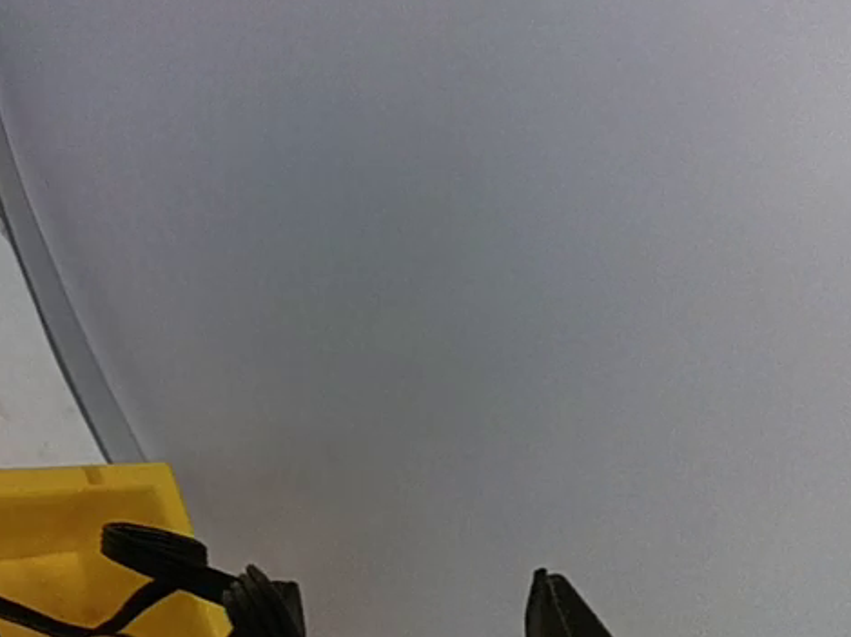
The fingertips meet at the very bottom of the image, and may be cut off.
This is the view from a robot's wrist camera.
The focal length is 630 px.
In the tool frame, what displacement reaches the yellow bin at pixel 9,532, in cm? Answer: 14.6 to the left, then 7.1 down, then 6.5 forward
